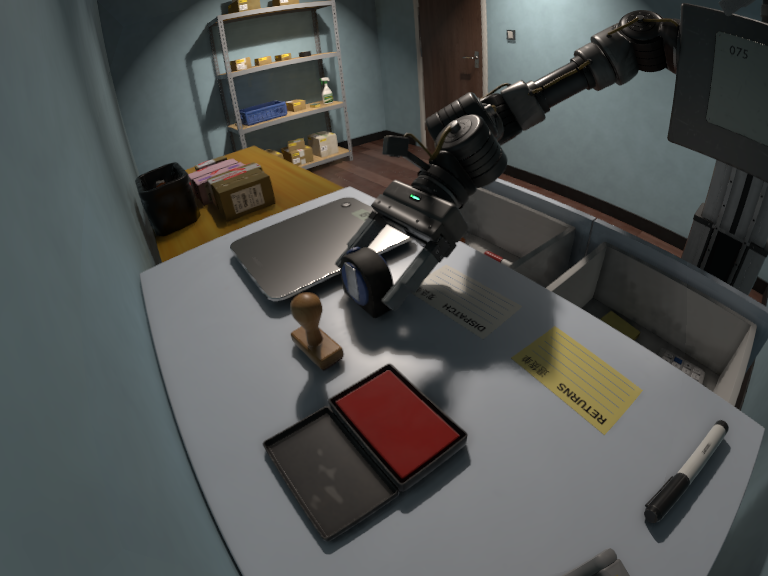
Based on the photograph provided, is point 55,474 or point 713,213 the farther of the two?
point 713,213

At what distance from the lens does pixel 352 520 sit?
259 mm

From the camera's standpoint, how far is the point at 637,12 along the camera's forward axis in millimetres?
484

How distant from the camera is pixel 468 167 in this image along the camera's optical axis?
17.46 inches

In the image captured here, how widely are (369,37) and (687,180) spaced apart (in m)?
3.42

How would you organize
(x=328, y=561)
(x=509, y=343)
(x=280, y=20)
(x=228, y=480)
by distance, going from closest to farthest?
(x=328, y=561)
(x=228, y=480)
(x=509, y=343)
(x=280, y=20)

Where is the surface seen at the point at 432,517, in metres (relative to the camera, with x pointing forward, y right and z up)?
(0.259, 0.037, -0.176)

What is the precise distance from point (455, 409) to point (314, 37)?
403.5 cm

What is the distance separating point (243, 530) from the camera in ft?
0.83

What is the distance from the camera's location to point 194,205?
1174 millimetres

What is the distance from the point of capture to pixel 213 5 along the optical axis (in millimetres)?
2565

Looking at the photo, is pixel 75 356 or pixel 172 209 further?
pixel 172 209

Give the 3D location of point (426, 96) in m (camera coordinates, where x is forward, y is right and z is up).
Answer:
(3.578, 0.431, 1.944)

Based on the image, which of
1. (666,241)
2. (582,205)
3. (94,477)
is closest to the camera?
(94,477)

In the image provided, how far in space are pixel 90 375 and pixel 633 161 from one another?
115.16 inches

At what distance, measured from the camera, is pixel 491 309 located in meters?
0.44

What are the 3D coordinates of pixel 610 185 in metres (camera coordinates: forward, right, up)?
(2.435, 1.665, 0.753)

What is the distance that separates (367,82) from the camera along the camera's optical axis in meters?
3.91

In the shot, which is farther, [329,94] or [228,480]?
[329,94]

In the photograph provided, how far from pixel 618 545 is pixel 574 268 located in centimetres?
45.9

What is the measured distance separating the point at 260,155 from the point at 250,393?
1.63 m

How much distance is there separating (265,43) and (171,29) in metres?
0.93

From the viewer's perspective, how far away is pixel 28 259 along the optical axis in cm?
14.4
